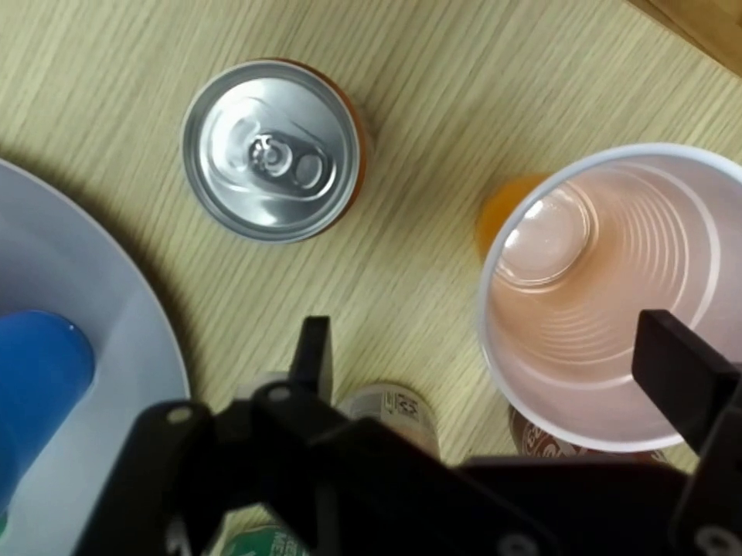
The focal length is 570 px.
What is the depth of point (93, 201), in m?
0.280
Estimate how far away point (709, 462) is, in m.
0.088
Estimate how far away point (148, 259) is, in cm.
28.8
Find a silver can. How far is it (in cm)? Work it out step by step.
Location: (274, 141)
Edge pixels: (218, 75), (331, 225)
Apparent size = √((331 - 218)² + (225 - 75)²) = 188 px
True size ≈ 5.4 cm
Distance from the camera = focal length × true size / apparent size = 570 × 5.4 / 188 = 16.4 cm
